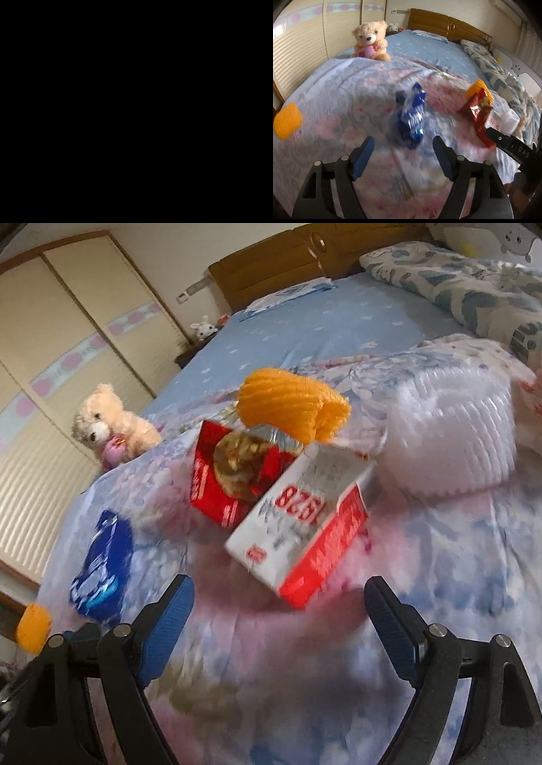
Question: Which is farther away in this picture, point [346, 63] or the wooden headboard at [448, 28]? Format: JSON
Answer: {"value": "wooden headboard at [448, 28]"}

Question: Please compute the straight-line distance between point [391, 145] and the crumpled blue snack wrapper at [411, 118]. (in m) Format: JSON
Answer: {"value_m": 0.056}

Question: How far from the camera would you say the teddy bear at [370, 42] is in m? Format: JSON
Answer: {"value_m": 0.316}

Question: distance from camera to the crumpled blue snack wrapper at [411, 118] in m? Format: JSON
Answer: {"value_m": 0.131}

